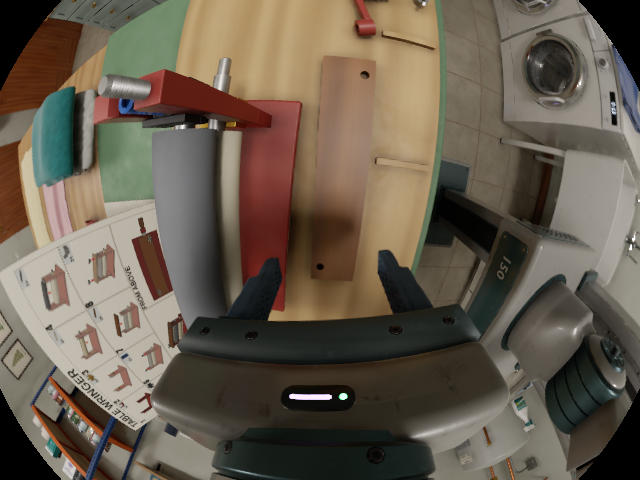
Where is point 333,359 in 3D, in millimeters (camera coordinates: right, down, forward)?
(4, 36, 57)

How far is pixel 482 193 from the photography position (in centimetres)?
104.6

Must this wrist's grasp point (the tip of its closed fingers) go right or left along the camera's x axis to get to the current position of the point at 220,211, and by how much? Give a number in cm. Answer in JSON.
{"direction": "left", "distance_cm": 8.2}

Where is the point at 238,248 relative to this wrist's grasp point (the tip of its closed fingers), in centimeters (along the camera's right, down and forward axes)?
(-7.9, -1.2, 1.6)

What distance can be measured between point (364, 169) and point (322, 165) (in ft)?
0.148

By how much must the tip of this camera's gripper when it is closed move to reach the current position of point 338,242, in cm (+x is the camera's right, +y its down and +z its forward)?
(1.5, -1.7, 9.1)

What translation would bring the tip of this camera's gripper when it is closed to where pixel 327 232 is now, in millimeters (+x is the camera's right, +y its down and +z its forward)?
(2, -28, 86)

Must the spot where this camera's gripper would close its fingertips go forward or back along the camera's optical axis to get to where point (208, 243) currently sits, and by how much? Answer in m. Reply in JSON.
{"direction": "back", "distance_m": 0.040}

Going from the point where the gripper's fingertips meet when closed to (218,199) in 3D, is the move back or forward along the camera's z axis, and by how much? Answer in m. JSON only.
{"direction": "back", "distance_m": 0.020}

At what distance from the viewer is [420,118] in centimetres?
19.7

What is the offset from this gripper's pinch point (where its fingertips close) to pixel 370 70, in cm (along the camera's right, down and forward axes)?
(4.6, -19.7, 0.6)

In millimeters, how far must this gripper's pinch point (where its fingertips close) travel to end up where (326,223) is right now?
90

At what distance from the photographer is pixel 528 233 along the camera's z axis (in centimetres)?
17.7

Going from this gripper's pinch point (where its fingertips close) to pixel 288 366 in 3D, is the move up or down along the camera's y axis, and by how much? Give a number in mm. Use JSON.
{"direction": "down", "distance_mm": 18}

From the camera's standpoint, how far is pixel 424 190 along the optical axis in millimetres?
234

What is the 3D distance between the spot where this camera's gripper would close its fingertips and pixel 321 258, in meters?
0.101

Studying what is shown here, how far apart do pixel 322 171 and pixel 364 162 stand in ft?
0.151

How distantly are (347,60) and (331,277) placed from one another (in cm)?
26.1

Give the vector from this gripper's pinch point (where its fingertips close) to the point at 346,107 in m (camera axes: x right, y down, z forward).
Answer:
(0.020, -0.156, 0.026)

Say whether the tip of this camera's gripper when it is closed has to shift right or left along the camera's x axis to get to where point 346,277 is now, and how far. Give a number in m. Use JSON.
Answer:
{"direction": "right", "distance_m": 0.028}
